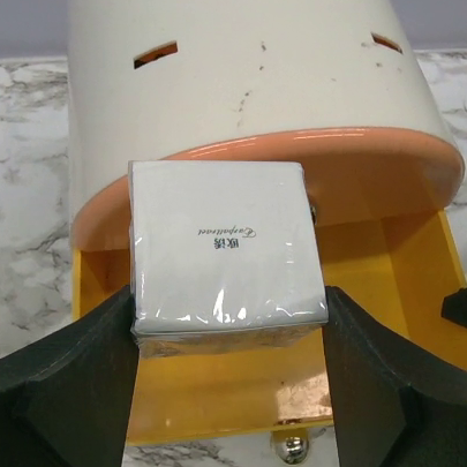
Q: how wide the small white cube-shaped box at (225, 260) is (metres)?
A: 0.056 m
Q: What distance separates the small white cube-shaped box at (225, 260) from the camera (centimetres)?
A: 13.5 cm
